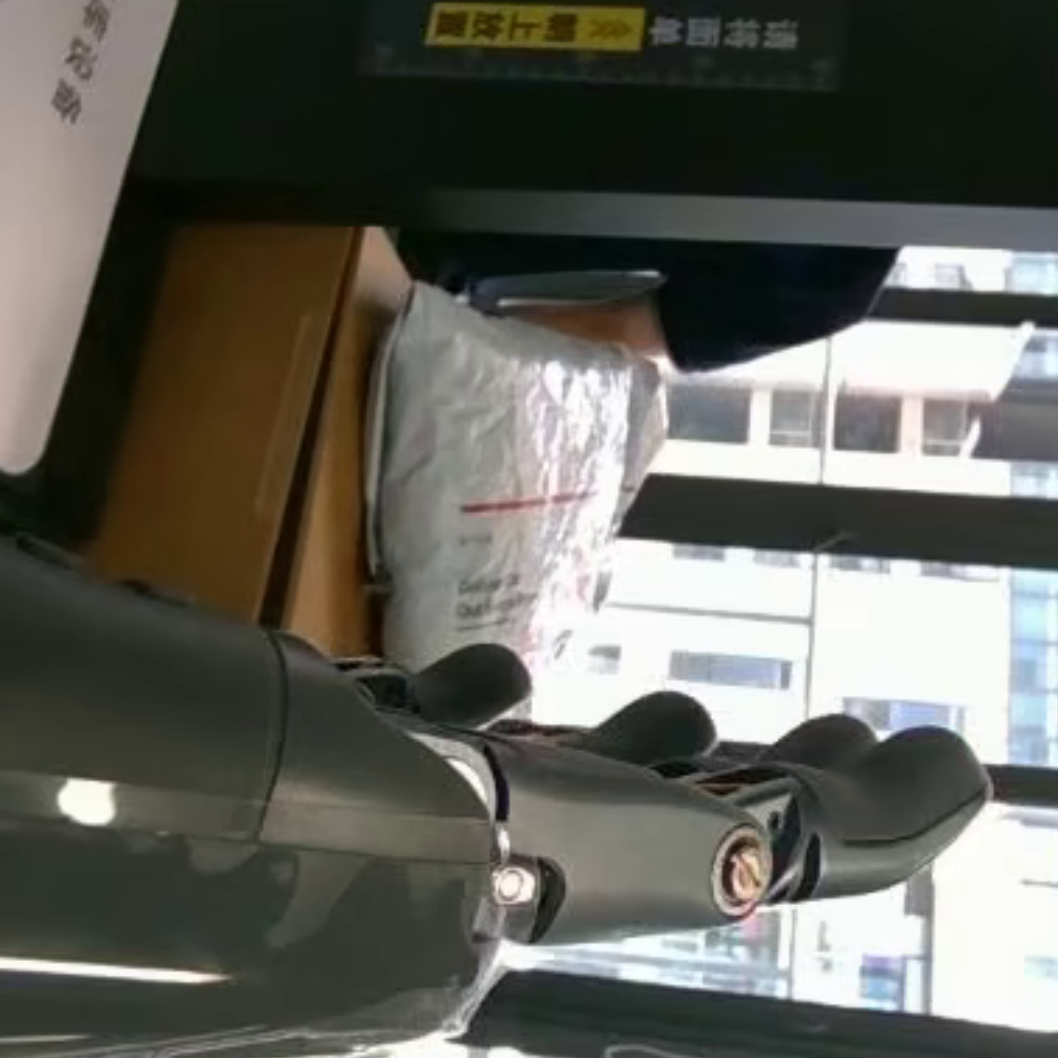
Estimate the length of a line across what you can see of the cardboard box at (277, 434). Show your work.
Actual size ≈ 10.2 cm
Opposite edges: (127, 422), (361, 442)
Size in the image = sqrt((361 - 127)^2 + (442 - 422)^2) = 235 px
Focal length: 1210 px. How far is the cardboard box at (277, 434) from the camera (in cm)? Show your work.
Distance = focal length * actual size / size in the image = 1210 * 10.2 / 235 = 52.5 cm
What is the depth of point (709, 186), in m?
0.507
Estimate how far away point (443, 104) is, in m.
0.530
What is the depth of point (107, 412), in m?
0.518
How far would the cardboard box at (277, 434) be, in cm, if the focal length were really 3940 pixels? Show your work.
Distance = focal length * actual size / size in the image = 3940 * 10.2 / 235 = 171.0 cm
